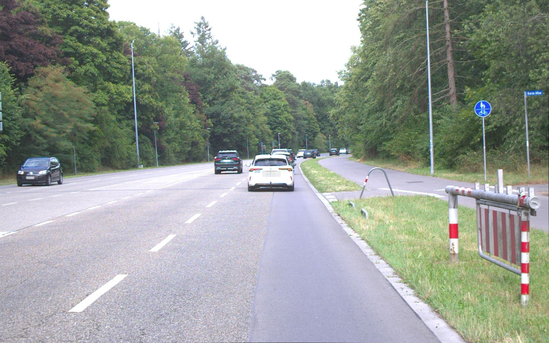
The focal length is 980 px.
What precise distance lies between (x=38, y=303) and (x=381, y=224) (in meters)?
10.1

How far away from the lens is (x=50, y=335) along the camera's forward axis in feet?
27.5

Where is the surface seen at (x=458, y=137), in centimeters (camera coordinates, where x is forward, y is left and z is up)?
(4551, -862, 143)

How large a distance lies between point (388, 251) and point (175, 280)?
3637mm

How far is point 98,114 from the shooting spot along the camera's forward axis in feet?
259

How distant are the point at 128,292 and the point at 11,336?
259cm

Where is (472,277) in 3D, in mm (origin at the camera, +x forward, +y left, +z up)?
(11605, -2363, -1287)

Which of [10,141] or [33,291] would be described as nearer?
[33,291]

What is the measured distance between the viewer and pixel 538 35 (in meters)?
40.1

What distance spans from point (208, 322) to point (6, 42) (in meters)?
61.6

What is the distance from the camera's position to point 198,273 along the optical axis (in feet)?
42.0

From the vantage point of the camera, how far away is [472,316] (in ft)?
28.7

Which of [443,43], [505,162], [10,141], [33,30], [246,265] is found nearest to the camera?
[246,265]

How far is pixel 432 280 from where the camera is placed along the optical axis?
11.3m

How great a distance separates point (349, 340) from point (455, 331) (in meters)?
0.95

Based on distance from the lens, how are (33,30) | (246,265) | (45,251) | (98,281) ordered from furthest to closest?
(33,30) > (45,251) > (246,265) > (98,281)

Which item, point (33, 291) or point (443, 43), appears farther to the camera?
point (443, 43)

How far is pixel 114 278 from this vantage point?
40.3 feet

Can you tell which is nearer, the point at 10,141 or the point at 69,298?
the point at 69,298

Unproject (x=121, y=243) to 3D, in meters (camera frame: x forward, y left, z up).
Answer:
(17.18, 2.65, -1.31)

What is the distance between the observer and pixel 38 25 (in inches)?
3023

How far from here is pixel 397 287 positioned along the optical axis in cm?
1129

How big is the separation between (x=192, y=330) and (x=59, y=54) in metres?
69.6
